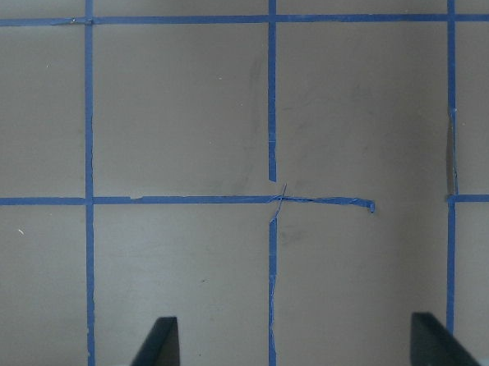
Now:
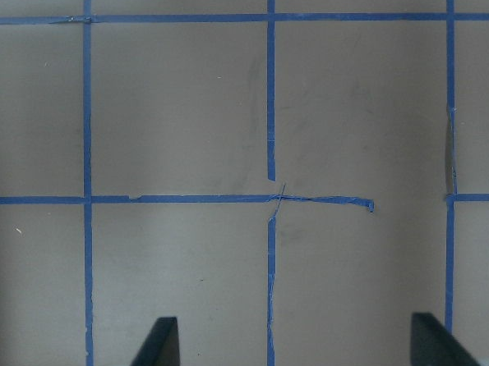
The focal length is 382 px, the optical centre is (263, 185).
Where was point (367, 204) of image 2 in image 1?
[368, 205]
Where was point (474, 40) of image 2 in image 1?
[475, 41]
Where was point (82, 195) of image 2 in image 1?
[84, 196]
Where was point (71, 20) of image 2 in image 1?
[72, 21]
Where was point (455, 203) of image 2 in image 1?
[456, 203]
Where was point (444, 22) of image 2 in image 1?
[445, 23]
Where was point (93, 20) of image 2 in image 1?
[94, 22]
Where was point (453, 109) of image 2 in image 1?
[454, 110]
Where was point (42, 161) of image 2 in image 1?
[44, 162]
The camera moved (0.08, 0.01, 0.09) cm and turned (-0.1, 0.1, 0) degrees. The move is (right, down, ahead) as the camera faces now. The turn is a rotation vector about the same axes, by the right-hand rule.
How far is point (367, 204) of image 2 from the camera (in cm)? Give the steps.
In image 1: (368, 205)
Lens distortion: small
Without the rotation = (368, 205) rotated by (0.1, -0.1, 0) degrees = (367, 204)
Parallax in x = 367 - 367 = 0 px, too small to triangulate
Depth ≈ 51.2 cm
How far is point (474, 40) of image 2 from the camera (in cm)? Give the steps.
In image 1: (475, 41)
Lens distortion: small
Without the rotation = (475, 41) rotated by (0.1, -0.1, 0) degrees = (474, 40)
Parallax in x = 474 - 474 = 0 px, too small to triangulate
Depth ≈ 50.4 cm
